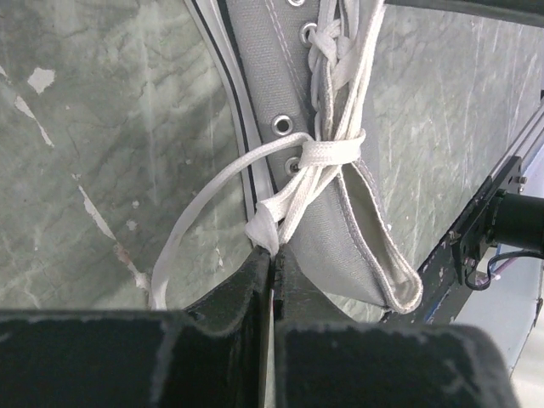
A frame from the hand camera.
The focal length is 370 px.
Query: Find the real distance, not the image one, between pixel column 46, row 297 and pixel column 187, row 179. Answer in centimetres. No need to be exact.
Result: Approx. 7 centimetres
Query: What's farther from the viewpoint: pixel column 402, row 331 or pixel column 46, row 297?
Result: Pixel column 46, row 297
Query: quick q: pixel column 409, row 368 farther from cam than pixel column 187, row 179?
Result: Nope
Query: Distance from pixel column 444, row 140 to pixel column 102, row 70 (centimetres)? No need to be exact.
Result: Approx. 29 centimetres
